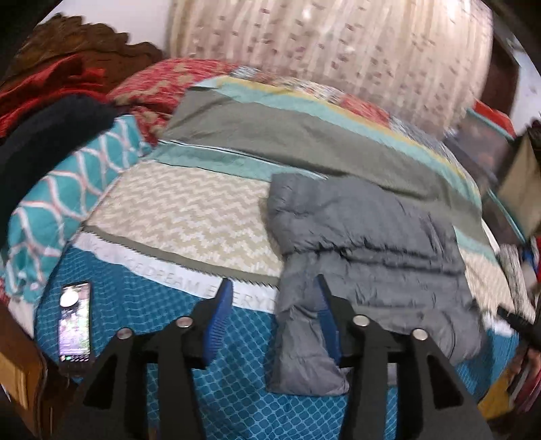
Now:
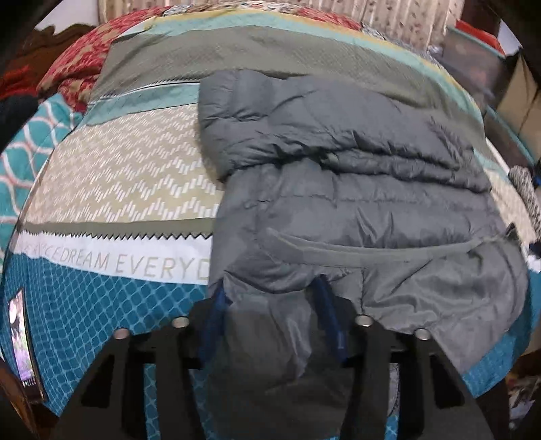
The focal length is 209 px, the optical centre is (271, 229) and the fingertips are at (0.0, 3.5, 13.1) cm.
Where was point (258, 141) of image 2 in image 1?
[310, 238]
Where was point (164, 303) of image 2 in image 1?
[243, 319]
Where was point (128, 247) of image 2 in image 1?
[217, 282]
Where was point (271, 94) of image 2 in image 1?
[317, 196]
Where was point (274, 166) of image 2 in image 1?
[315, 253]
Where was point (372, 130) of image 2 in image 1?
[375, 235]
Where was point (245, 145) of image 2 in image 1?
[303, 239]
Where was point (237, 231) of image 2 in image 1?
[293, 288]
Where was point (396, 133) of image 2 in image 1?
[392, 236]
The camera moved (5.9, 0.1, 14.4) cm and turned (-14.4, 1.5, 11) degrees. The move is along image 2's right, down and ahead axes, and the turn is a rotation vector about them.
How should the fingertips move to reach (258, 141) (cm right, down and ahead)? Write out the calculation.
In image 1: (310, 238)
Lens distortion: small
With the camera's turn undone = (310, 238) rotated by (14.4, -1.5, -11) degrees = (301, 178)
Disparity in x = 301 - 258 = 43 px
Pixels from centre = 301 - 271 = 30 px
Depth = (focal length * move right - pixels from centre * move ahead) / disparity = (209 * 5.9 - 30 * 14.4) / 43 = (1233.1 - 432) / 43 = 801.1 / 43 = 18.6 cm
Right of the camera ≈ -1.2 cm
Down from the camera ≈ -8.3 cm
From the fingertips = (right, down, depth) - fingertips = (-1.2, -8.3, 18.6) - (0.0, 3.5, 13.1) = (-1.2, -11.8, 5.5) cm
If I closed now, would that point be between the fingertips? no
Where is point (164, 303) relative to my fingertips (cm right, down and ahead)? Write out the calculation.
In image 1: (243, 319)
Lens distortion: too large to triangulate
Depth ≈ 14.4 cm
Right of the camera ≈ -8.6 cm
Down from the camera ≈ 5.9 cm
From the fingertips = (right, down, depth) - fingertips = (-8.6, 5.9, 14.4) - (0.0, 3.5, 13.1) = (-8.6, 2.4, 1.3) cm
If I closed now, would that point be between the fingertips? no
